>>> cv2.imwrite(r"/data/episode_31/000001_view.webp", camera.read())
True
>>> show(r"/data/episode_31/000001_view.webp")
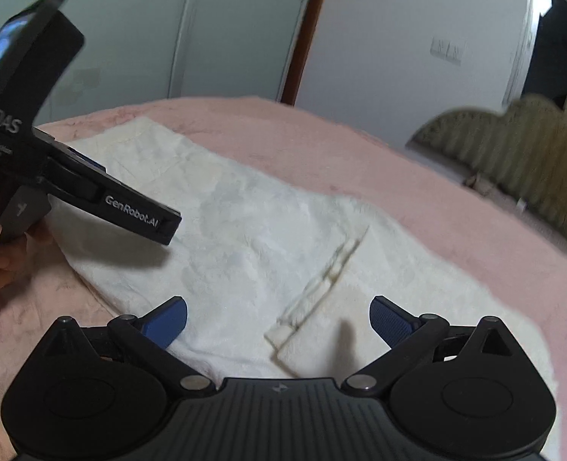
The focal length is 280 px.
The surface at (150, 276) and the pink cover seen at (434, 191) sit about 0.58 m from each other.
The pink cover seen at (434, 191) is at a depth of 0.55 m.
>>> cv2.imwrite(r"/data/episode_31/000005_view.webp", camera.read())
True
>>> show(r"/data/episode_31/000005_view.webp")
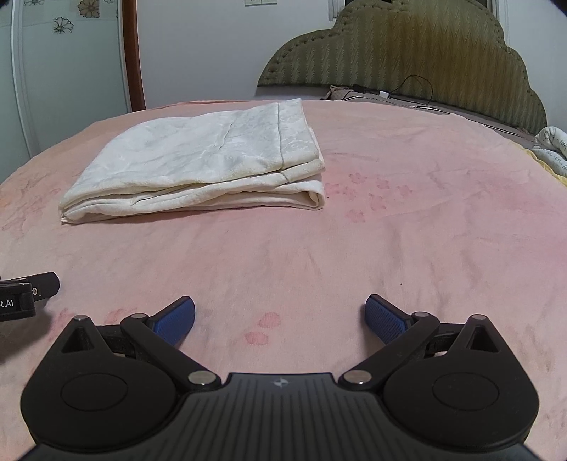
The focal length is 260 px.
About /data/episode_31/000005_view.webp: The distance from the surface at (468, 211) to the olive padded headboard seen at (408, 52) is 1.31 m.
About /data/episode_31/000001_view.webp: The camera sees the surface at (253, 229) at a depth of 0.24 m.
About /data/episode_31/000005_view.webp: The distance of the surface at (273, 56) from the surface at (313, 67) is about 0.22 m.
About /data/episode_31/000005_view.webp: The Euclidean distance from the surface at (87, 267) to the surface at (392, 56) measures 1.51 m.
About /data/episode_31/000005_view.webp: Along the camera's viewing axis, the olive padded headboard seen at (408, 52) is 1.02 m out.
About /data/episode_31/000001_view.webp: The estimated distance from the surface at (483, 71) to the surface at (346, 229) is 1.43 m.
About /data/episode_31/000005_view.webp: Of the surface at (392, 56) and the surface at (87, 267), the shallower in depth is the surface at (87, 267).
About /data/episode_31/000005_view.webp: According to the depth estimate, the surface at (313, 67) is 1.16 m from the camera.
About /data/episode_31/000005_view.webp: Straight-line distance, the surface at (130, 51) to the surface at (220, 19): 0.56 m.
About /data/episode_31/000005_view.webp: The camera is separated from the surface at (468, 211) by 0.24 m.
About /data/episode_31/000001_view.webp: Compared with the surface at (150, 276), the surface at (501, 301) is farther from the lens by 0.12 m.
